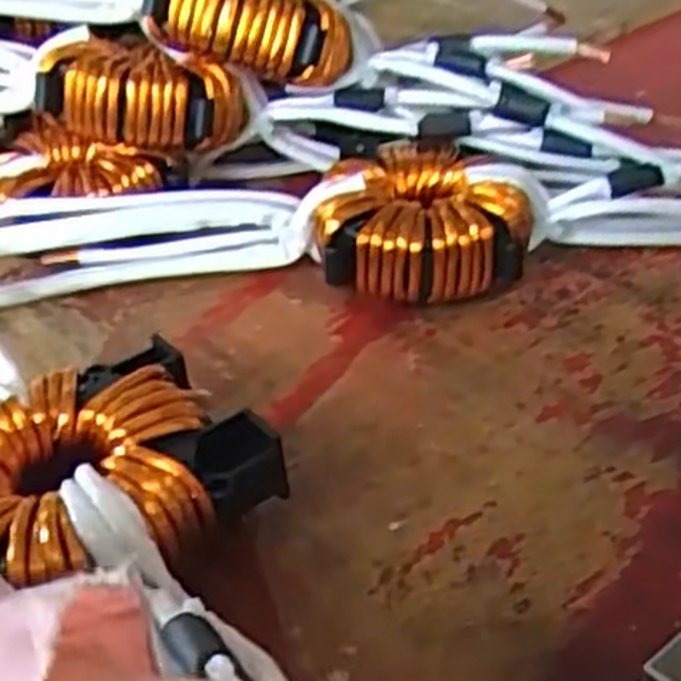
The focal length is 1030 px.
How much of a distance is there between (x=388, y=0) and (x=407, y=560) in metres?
0.69

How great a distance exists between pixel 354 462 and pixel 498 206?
17.5cm

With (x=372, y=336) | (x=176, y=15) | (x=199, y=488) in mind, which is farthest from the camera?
(x=176, y=15)

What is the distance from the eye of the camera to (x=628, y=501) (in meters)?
0.42

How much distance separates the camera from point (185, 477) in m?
0.38

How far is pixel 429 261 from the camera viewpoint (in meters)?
0.53

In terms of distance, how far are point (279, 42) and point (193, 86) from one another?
0.06 m

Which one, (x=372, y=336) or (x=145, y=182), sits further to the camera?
(x=145, y=182)

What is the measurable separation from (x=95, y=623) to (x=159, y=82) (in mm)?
418

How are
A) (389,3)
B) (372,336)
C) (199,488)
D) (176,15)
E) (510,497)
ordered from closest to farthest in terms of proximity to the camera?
(199,488), (510,497), (372,336), (176,15), (389,3)

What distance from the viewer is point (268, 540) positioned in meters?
0.42

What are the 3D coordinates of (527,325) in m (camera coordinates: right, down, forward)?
(0.098, -0.008, 0.538)

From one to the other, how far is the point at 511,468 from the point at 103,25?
14.81 inches

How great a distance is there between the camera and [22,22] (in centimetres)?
63.7

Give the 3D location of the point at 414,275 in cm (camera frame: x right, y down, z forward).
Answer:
(3.8, -3.4, 53.8)

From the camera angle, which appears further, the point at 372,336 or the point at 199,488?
the point at 372,336

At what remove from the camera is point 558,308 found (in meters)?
0.55

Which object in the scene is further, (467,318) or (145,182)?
(145,182)

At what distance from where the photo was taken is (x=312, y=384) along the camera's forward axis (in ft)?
1.67

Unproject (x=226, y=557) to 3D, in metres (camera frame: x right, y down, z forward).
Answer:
(-0.046, 0.087, 0.415)

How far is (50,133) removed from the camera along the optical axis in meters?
0.65

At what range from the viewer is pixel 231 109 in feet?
2.05

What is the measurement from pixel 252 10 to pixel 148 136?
0.09 m
